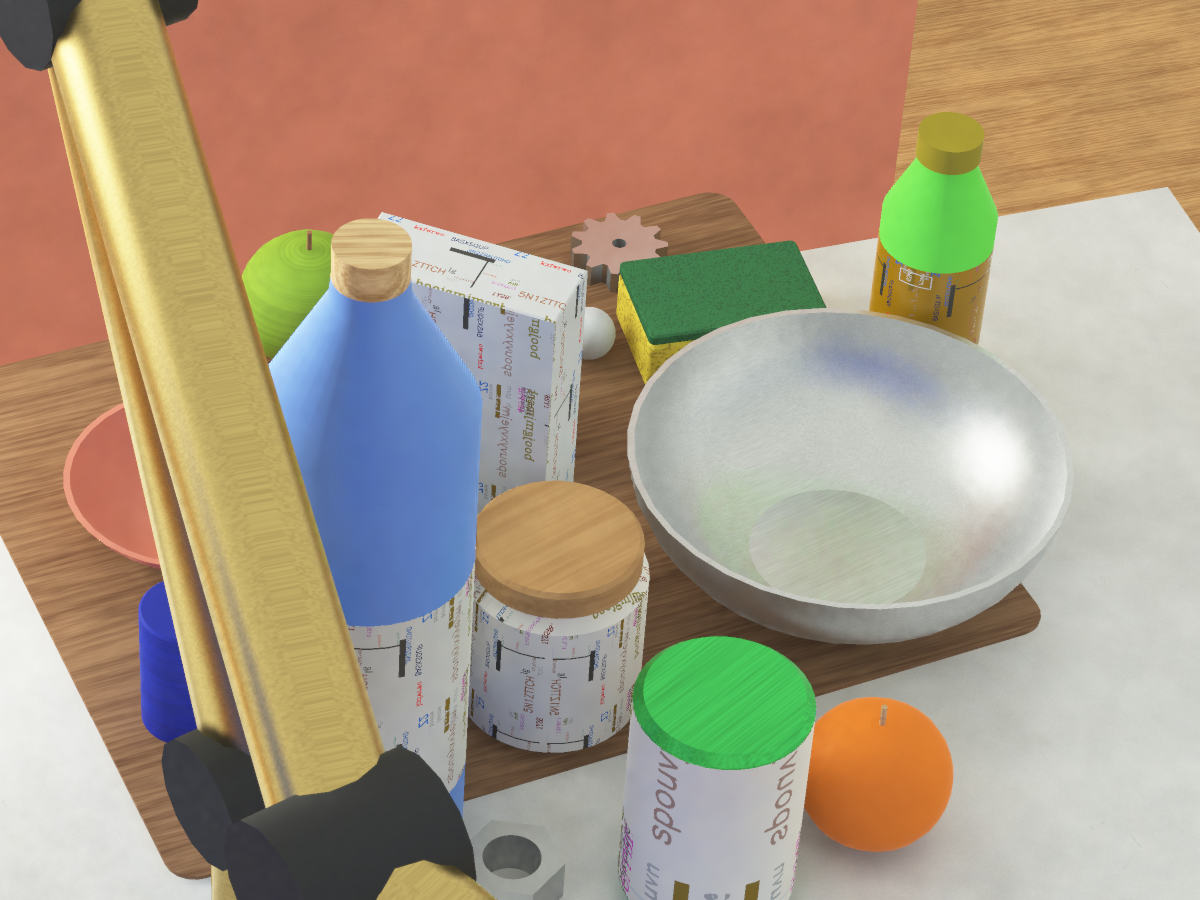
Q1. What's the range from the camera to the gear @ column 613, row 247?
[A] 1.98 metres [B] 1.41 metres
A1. A

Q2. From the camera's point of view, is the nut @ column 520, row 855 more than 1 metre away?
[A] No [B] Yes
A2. B

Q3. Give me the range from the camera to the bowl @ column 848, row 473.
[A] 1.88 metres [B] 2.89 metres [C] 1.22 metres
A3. A

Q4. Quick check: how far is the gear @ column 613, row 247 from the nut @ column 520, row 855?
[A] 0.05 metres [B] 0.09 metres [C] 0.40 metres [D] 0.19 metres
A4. C

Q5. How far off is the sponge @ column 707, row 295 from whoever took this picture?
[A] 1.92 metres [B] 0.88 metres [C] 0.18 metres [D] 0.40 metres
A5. A

